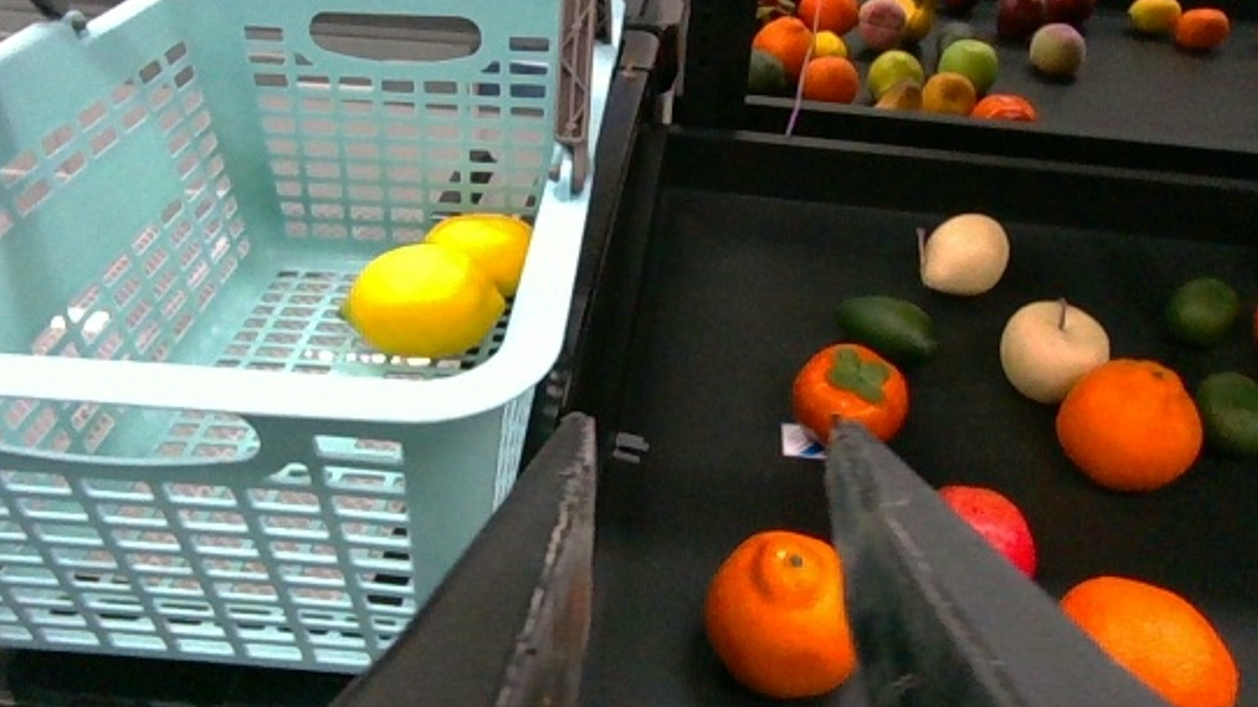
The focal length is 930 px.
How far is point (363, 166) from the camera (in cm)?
60.6
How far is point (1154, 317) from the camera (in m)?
0.88
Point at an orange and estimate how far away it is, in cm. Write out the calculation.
Location: (782, 615)
Edge pixels: (762, 531), (790, 698)
Span in pixels = √((790 − 762)² + (698 − 531)²) = 169 px
Physical span ≈ 9.1 cm
Distance = focal length × physical span / span in pixels = 930 × 9.1 / 169 = 50.1 cm
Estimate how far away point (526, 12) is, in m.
0.55
